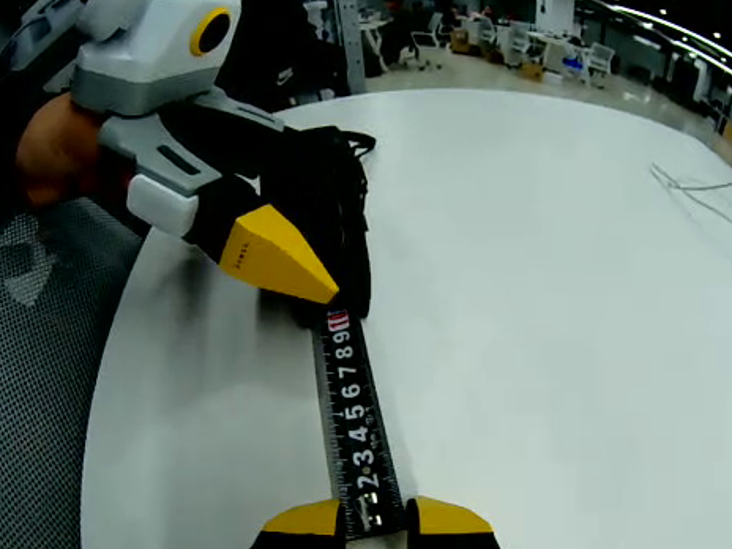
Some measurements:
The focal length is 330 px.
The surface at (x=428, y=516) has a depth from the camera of eight centimetres.
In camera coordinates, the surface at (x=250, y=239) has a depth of twelve centimetres.
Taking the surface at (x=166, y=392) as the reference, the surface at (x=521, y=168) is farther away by ten centimetres.
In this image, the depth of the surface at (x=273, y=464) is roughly twelve centimetres.
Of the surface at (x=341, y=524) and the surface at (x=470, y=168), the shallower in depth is the surface at (x=341, y=524).
